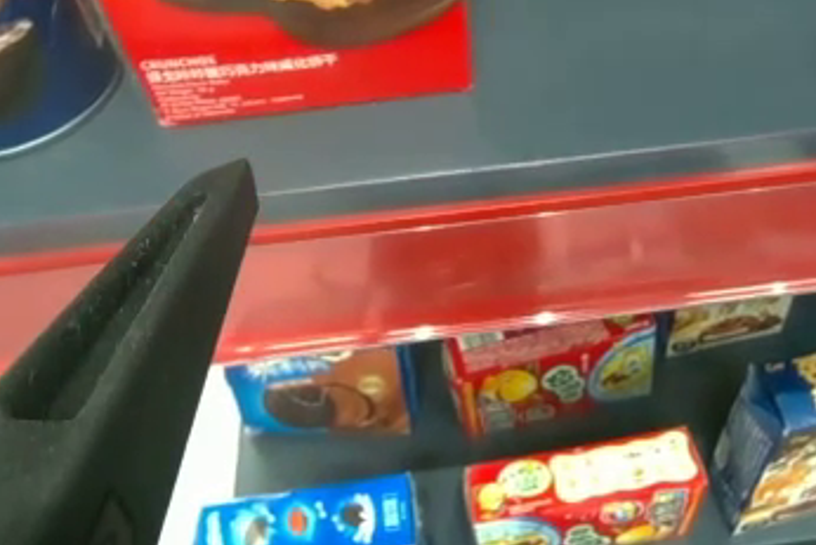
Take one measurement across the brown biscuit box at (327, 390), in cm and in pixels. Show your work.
Actual span ≈ 11.9 cm
Endpoints: (234, 390), (413, 390)
Apparent span = 413 − 234 = 179 px
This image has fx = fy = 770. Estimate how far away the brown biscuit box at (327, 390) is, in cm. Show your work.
Distance from the camera = focal length × actual span ÷ apparent span = 770 × 11.9 ÷ 179 = 51.2 cm
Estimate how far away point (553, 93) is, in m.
0.219
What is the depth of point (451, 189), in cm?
19.9
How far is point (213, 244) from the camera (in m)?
0.108
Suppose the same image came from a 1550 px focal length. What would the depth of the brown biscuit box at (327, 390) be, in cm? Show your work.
Distance from the camera = focal length × actual span ÷ apparent span = 1550 × 11.9 ÷ 179 = 103.0 cm
